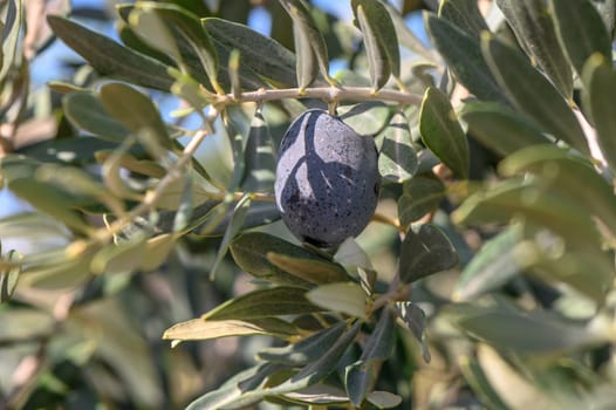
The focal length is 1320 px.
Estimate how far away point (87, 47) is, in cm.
25.0
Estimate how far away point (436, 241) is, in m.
0.248
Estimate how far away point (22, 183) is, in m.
0.204
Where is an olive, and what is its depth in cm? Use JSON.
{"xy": [326, 179], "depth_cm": 24.1}
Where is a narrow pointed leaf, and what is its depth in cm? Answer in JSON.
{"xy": [228, 328], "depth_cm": 25.4}
